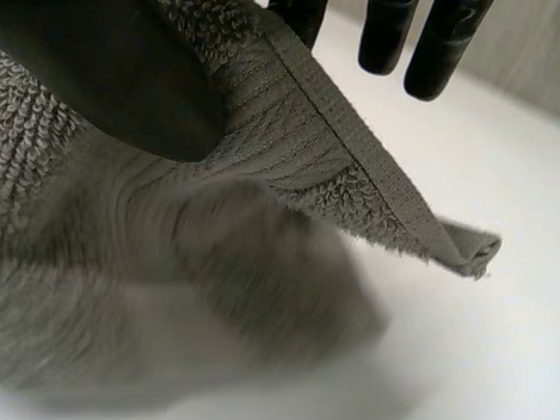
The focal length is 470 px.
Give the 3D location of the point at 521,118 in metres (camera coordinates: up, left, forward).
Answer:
(0.113, -0.296, 0.601)

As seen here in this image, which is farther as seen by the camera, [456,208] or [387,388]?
[456,208]

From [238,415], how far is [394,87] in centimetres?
43.4

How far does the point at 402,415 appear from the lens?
267mm

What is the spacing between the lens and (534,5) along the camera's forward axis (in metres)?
0.62

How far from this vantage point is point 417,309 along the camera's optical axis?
31.6 centimetres

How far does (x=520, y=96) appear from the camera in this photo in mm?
658

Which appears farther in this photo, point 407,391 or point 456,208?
point 456,208

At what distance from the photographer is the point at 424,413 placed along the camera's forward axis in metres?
0.27

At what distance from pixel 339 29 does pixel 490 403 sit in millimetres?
608

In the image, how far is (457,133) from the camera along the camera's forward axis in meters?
0.50

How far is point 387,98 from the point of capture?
0.53 metres

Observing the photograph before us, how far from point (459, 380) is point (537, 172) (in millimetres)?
276

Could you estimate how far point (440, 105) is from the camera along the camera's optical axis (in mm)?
554

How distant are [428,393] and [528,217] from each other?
19.8 centimetres

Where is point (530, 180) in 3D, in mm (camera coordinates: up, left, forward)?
(28, -233, 456)

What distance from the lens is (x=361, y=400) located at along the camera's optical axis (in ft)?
0.88

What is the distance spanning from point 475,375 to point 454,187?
17.7cm

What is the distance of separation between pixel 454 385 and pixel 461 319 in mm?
48

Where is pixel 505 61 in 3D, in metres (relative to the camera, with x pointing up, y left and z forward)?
(0.203, -0.307, 0.661)
